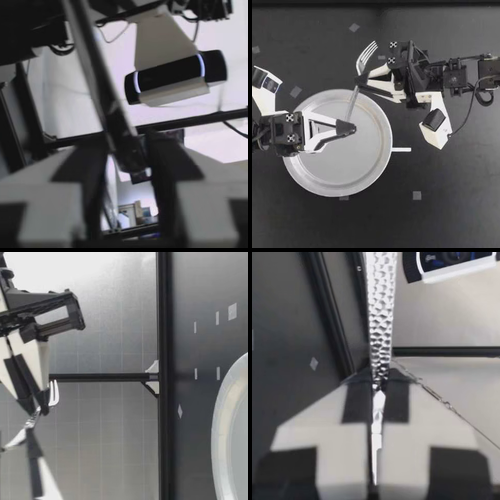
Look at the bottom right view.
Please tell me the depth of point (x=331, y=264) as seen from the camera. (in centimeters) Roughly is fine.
62 centimeters
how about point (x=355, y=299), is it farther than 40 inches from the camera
No
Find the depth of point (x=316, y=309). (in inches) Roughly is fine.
23 inches
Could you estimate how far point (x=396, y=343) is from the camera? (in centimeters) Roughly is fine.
87 centimeters
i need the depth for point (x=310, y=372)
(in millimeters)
573 millimeters
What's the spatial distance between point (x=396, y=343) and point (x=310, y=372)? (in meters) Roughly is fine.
0.35 meters
